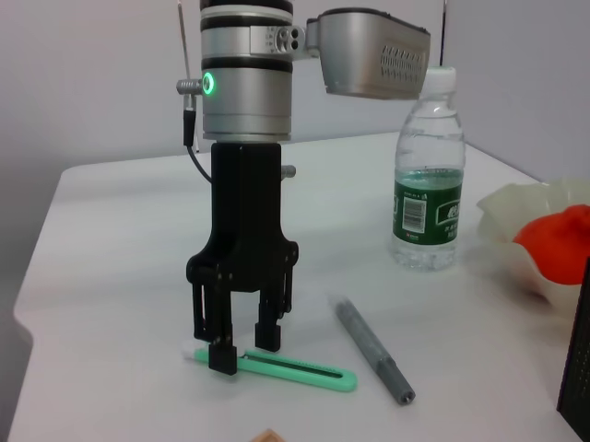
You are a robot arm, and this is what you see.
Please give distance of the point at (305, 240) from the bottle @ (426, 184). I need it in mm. 154 millimetres
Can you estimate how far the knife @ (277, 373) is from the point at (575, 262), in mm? 248 millimetres
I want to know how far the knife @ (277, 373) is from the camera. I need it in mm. 386 millimetres
